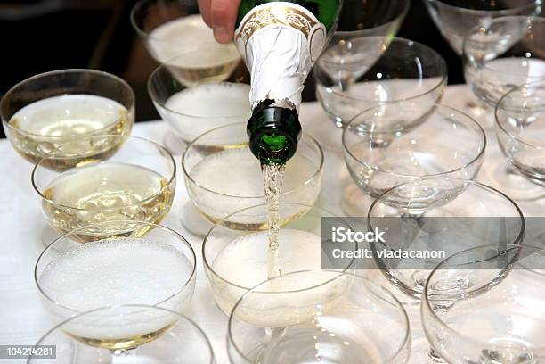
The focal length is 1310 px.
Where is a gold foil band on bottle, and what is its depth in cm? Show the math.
Location: (276, 20)
Edge pixels: (239, 25), (313, 17)
Size in pixels = sqrt((313 - 239)**2 + (25 - 17)**2) = 74 px
Physical size ~ 4.5 cm
Depth = focal length * physical size / size in pixels = 1310 * 4.5 / 74 = 79.7 cm
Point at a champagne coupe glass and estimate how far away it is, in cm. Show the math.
Location: (116, 271)
Edge pixels: (34, 278), (194, 264)
Size in pixels = sqrt((194 - 34)**2 + (278 - 264)**2) = 161 px
Physical size ~ 9.5 cm
Depth = focal length * physical size / size in pixels = 1310 * 9.5 / 161 = 77.3 cm
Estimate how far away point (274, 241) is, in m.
0.798
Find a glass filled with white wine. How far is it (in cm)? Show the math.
Location: (127, 338)
Edge pixels: (36, 343), (207, 338)
Size in pixels = sqrt((207 - 36)**2 + (343 - 338)**2) = 171 px
Physical size ~ 9.5 cm
Depth = focal length * physical size / size in pixels = 1310 * 9.5 / 171 = 72.8 cm
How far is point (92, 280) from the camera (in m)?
0.771
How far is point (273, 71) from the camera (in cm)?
76.5
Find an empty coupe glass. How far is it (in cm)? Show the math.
Location: (440, 225)
Edge pixels: (374, 246), (515, 203)
Size in pixels = sqrt((515 - 374)**2 + (246 - 203)**2) = 147 px
Physical size ~ 9.4 cm
Depth = focal length * physical size / size in pixels = 1310 * 9.4 / 147 = 83.8 cm
